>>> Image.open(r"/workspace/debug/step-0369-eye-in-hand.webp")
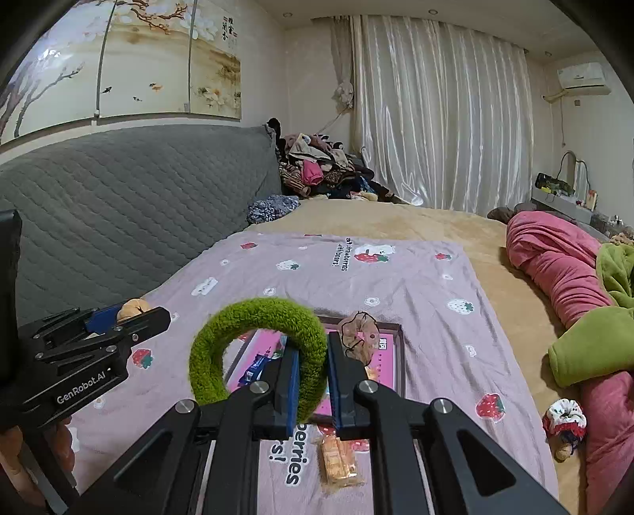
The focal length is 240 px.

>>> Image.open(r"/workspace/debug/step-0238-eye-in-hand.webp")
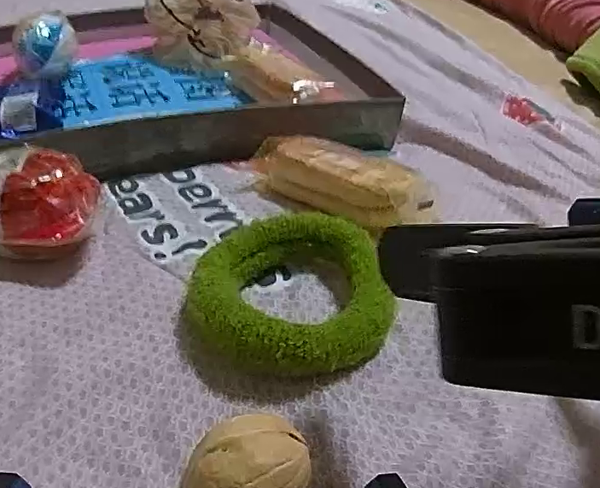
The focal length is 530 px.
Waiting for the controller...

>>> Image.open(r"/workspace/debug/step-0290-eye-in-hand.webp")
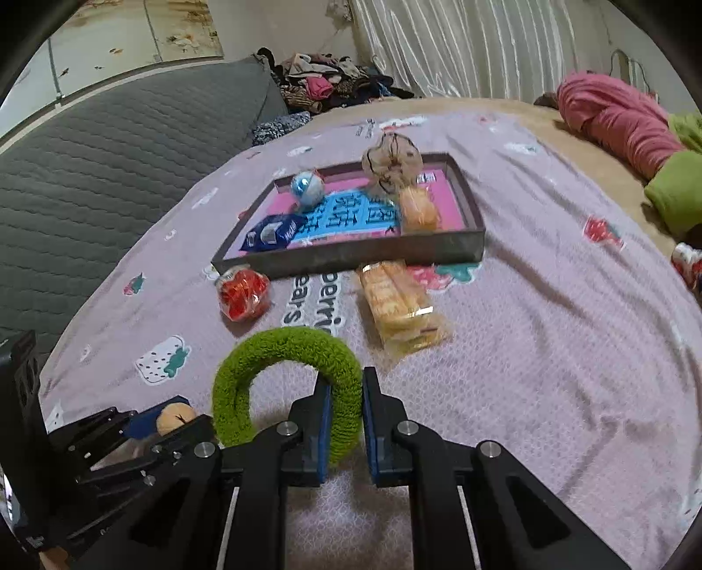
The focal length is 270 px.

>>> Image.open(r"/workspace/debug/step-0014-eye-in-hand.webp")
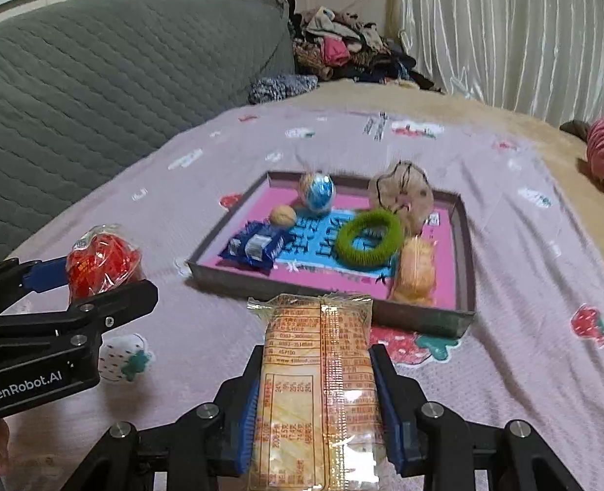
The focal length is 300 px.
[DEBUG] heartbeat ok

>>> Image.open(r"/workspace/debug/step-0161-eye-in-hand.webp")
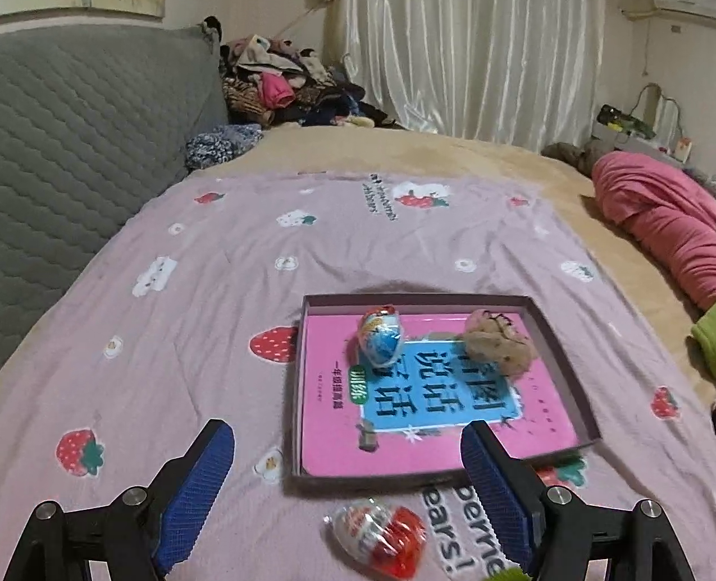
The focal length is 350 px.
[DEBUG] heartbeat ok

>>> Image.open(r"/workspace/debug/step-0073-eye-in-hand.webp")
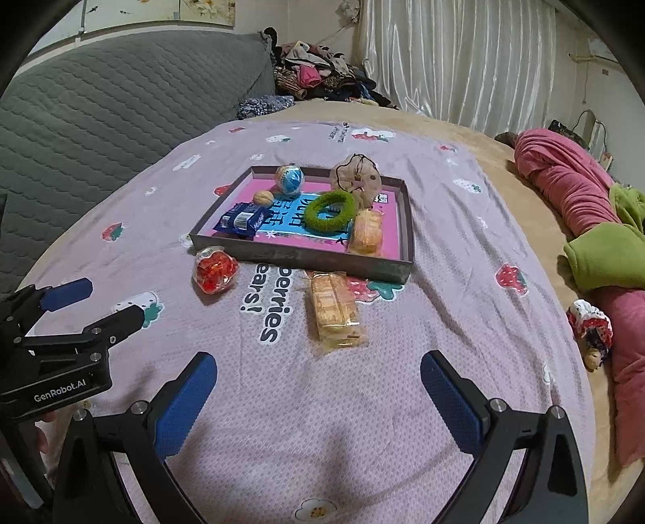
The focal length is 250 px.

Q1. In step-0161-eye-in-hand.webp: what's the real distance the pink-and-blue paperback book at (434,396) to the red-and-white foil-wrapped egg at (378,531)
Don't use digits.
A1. Seventeen centimetres

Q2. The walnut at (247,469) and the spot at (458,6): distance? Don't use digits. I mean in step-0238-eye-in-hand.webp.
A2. Ninety-one centimetres

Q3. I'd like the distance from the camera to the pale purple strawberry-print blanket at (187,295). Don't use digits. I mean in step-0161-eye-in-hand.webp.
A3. Forty-five centimetres

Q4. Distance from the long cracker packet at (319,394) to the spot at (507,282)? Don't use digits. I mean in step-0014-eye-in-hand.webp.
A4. Thirty-one centimetres

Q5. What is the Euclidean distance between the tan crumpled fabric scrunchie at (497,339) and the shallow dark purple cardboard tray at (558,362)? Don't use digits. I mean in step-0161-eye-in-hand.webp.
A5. Eleven centimetres

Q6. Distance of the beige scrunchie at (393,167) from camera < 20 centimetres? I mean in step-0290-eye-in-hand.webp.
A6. No

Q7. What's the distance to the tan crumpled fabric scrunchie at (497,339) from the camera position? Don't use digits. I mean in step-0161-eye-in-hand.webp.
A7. Thirty-four centimetres

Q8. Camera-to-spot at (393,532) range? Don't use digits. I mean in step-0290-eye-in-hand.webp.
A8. Ten centimetres

